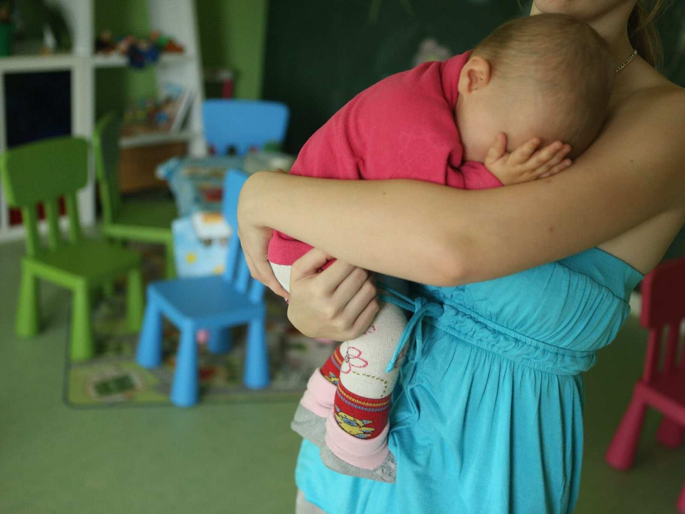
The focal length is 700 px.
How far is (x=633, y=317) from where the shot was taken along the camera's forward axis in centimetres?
365

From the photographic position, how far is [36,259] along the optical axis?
3.13m

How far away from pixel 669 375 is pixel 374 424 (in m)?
1.93

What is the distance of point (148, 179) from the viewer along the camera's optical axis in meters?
5.09

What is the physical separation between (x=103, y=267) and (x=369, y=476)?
92.5 inches

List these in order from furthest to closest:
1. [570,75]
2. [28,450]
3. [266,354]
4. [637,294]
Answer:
[637,294]
[266,354]
[28,450]
[570,75]

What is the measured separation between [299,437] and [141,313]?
1133 mm

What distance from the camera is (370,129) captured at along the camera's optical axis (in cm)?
91

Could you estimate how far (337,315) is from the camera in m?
0.94

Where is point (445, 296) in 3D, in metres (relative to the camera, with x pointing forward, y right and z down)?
(0.97, 0.14, 0.05)

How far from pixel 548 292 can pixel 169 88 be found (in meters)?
4.70

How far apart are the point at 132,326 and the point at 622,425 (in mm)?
2159

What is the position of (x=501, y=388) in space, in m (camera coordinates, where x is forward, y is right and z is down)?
(0.95, 0.22, 0.18)

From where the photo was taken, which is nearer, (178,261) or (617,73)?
(617,73)

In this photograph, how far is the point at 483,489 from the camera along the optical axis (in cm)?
99

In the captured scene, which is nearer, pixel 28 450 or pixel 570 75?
pixel 570 75

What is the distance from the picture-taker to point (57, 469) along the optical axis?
235cm

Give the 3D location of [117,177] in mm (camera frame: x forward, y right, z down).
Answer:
(3801, -1213, -425)

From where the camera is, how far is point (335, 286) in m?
0.92

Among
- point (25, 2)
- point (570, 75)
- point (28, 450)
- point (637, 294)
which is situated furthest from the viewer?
point (25, 2)

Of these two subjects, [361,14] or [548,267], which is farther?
[361,14]

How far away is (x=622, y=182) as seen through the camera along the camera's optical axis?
806 mm

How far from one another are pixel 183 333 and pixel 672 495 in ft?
6.10
